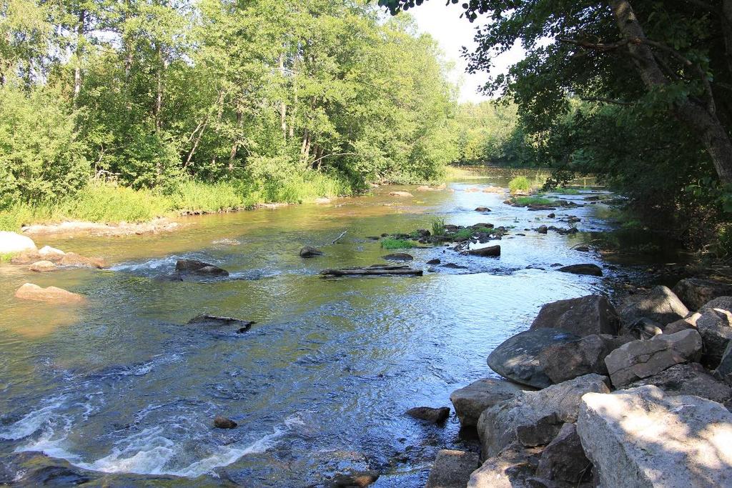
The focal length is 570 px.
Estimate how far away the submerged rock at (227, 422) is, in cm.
688.3
